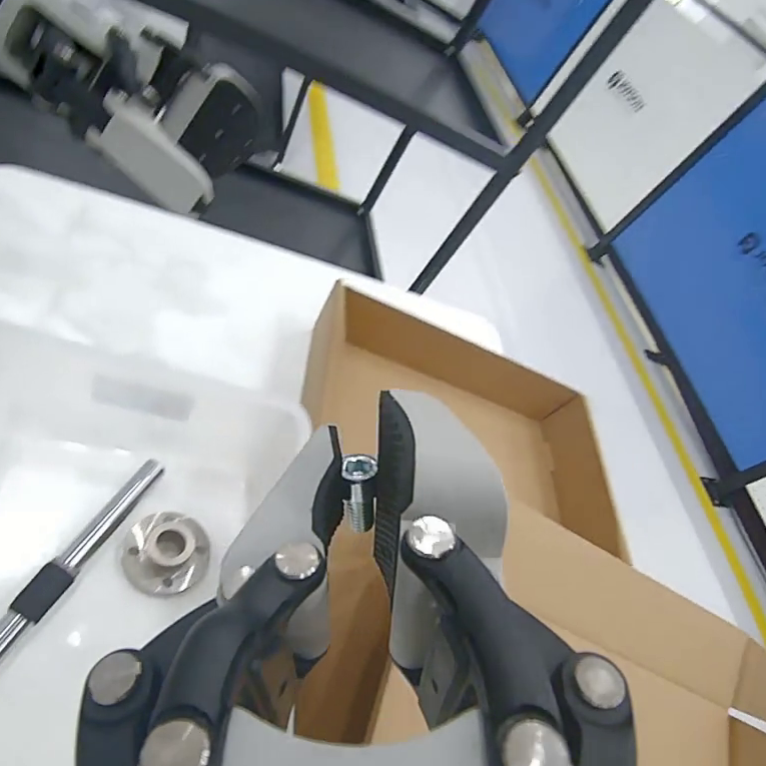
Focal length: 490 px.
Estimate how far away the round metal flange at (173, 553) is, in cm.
29.6
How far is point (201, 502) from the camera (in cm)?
34.3
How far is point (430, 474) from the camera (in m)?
0.097
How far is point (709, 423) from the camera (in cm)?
202.3
